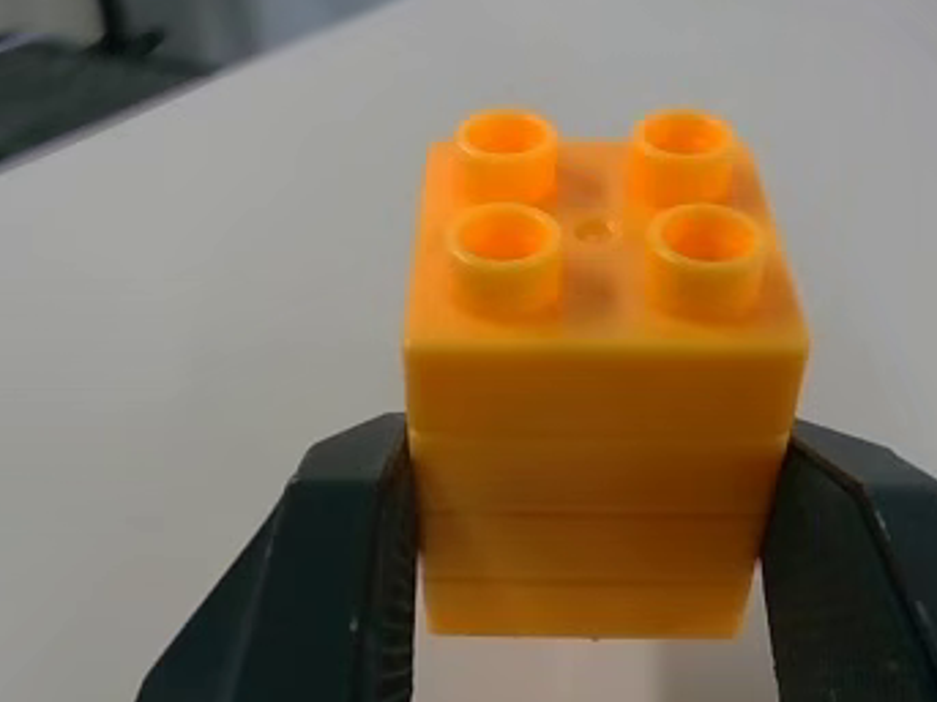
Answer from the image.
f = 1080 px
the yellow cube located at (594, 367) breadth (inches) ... 1.2
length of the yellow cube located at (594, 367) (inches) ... 1.9
